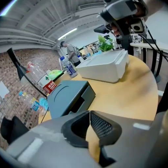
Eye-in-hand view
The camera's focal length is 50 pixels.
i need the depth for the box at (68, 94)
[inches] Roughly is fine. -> Approximately 5 in
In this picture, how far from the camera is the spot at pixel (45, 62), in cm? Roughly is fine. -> Approximately 173 cm
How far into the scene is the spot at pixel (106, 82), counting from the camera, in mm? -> Approximately 190 mm
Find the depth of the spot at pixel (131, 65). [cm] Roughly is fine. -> Approximately 17 cm
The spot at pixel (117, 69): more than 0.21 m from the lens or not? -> No
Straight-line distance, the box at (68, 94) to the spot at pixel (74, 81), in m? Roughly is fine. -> Approximately 0.07 m
